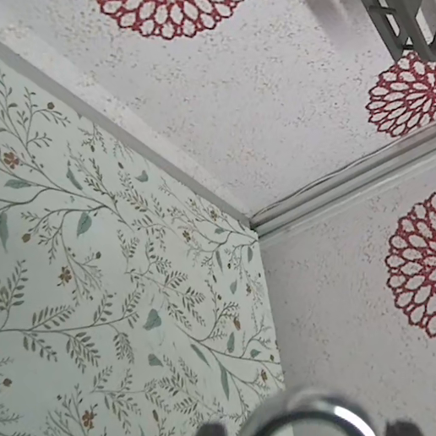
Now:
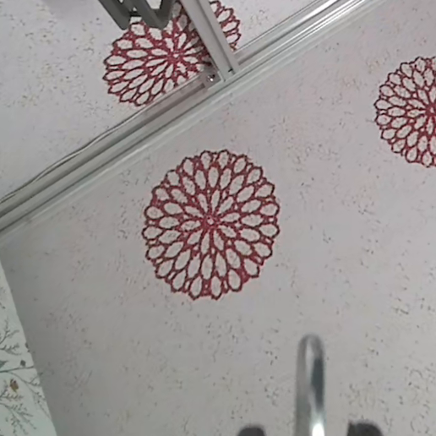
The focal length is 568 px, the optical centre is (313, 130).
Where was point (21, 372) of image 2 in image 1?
[270, 365]
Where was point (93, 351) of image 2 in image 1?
[332, 363]
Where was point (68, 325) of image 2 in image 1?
[312, 333]
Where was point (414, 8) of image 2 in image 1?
out of view
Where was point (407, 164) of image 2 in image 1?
out of view
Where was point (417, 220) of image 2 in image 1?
out of view
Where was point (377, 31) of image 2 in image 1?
out of view
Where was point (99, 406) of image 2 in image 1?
hidden
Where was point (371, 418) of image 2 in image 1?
out of view
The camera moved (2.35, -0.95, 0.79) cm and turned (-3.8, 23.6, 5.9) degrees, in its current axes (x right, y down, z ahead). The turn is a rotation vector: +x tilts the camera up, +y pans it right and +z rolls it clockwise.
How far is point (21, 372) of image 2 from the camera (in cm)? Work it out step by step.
Same point in image 1: (270, 365)
Lens distortion: small, but non-square pixels can throw off triangulation
Depth ≈ 70.4 cm
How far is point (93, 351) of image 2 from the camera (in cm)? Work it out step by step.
Same point in image 1: (332, 363)
Lens distortion: small, but non-square pixels can throw off triangulation
Depth ≈ 79.4 cm
